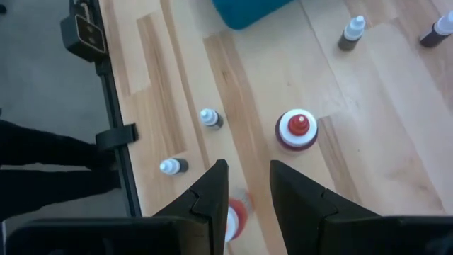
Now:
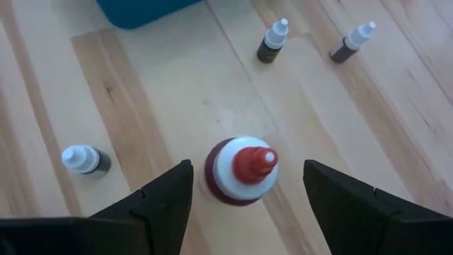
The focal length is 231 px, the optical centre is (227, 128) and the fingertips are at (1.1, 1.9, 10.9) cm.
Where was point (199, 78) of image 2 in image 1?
[286, 65]
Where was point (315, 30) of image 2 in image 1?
[405, 13]
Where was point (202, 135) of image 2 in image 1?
[284, 108]
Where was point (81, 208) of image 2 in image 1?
[206, 148]
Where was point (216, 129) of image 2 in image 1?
[295, 104]
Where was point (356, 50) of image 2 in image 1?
[447, 35]
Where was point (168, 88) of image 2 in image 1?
[263, 72]
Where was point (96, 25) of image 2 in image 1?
[218, 28]
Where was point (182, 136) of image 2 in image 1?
[270, 107]
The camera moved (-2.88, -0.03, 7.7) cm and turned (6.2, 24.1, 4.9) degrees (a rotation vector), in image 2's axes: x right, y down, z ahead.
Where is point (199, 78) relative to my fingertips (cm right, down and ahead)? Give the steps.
In image 1: (286, 65)
Lens distortion: small
Without the rotation = (286, 65) rotated by (-6.2, -24.1, -4.9) degrees = (183, 92)
Disparity in x = 183 − 199 = -16 px
Pixels from centre = 183 − 227 = -44 px
Depth = (focal length × move right − pixels from centre × move ahead) ÷ disparity = (231 × (-2.88) − (-44) × 7.7) ÷ (-16) = (-665.28 − (-338.8)) ÷ (-16) = -326.48 ÷ (-16) = 20.4 cm
Right of the camera = (x − centre x) × depth ÷ focal length = (199 − 227) × 20.4 ÷ 231 = -2.5 cm
Down from the camera = (y − centre y) × depth ÷ focal length = (78 − 128) × 20.4 ÷ 231 = -4.4 cm
Offset = (right, down, depth) − fingertips = (-2.5, -4.4, 20.4) − (1.1, 1.9, 10.9) = (-3.6, -6.3, 9.5) cm
Between the fingers? no
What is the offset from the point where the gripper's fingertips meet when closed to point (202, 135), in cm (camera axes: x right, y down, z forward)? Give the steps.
In image 1: (284, 108)
Lens distortion: small
Without the rotation = (284, 108) rotated by (-6.2, -24.1, -4.9) degrees = (184, 133)
Disparity in x = 184 − 202 = -18 px
Pixels from centre = 184 − 227 = -43 px
Depth = (focal length × move right − pixels from centre × move ahead) ÷ disparity = (231 × (-2.88) − (-43) × 7.7) ÷ (-18) = (-665.28 − (-331.1)) ÷ (-18) = -334.18 ÷ (-18) = 18.6 cm
Right of the camera = (x − centre x) × depth ÷ focal length = (202 − 227) × 18.6 ÷ 231 = -2.0 cm
Down from the camera = (y − centre y) × depth ÷ focal length = (135 − 128) × 18.6 ÷ 231 = 0.6 cm
Offset = (right, down, depth) − fingertips = (-2.0, 0.6, 18.6) − (1.1, 1.9, 10.9) = (-3.1, -1.3, 7.7) cm
Between the fingers? no
